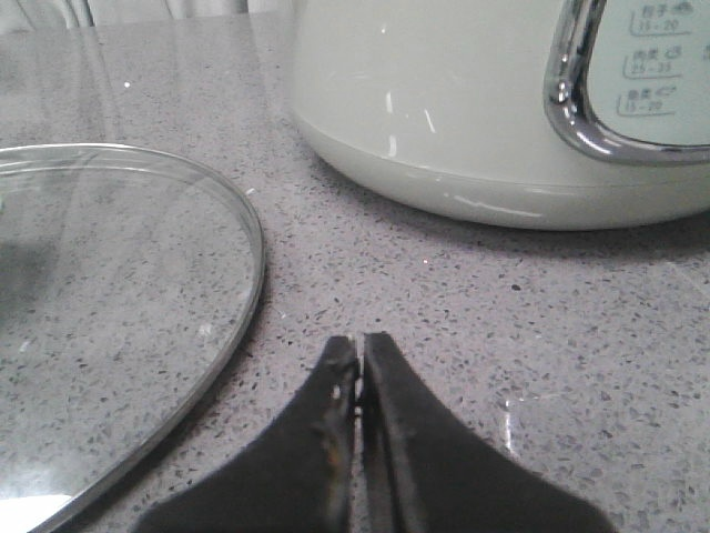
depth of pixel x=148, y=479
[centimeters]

roughly 15.0 cm

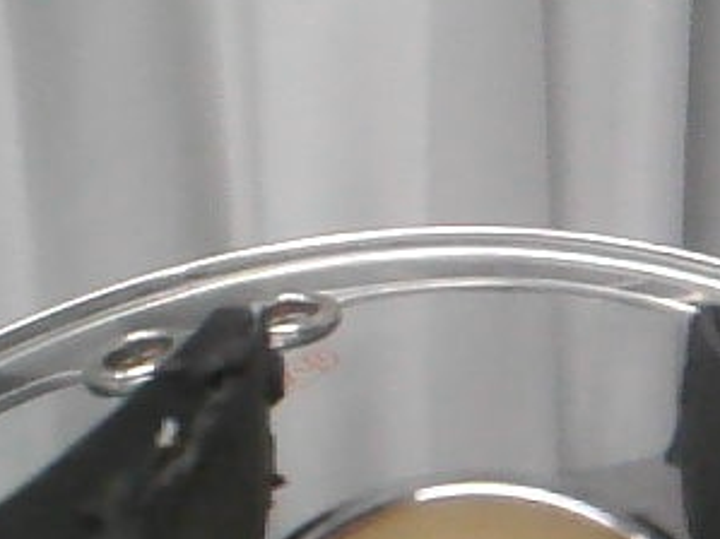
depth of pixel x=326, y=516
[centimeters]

roughly 10.1 cm

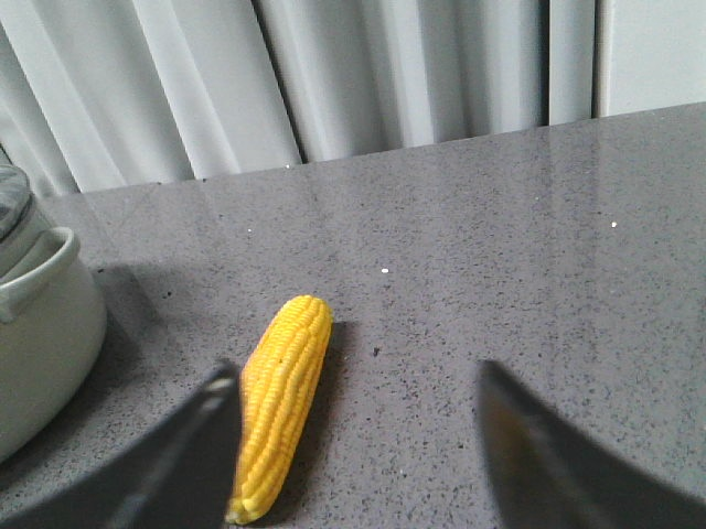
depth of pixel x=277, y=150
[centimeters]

roughly 68.7 cm

